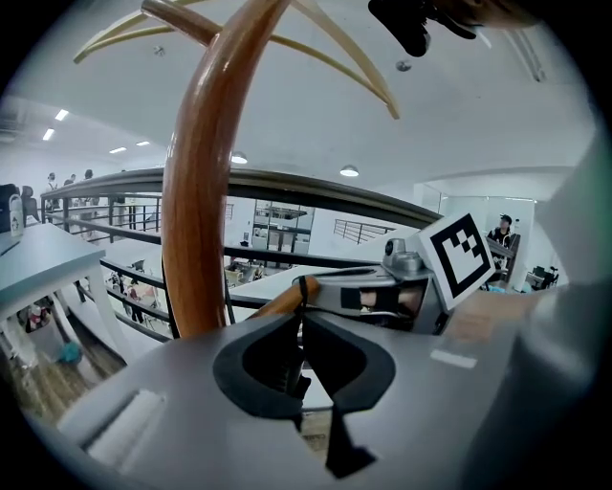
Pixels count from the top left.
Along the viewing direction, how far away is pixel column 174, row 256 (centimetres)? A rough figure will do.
Depth: 7 centimetres.
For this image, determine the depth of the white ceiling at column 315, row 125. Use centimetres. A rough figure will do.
The white ceiling at column 315, row 125 sits about 304 centimetres away.
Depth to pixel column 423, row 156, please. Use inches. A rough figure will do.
Pixel column 423, row 156 sits about 88 inches away.
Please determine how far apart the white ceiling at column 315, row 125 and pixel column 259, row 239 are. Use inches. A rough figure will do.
The distance is about 212 inches.
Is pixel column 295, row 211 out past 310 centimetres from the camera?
yep
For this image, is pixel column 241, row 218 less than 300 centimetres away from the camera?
nope
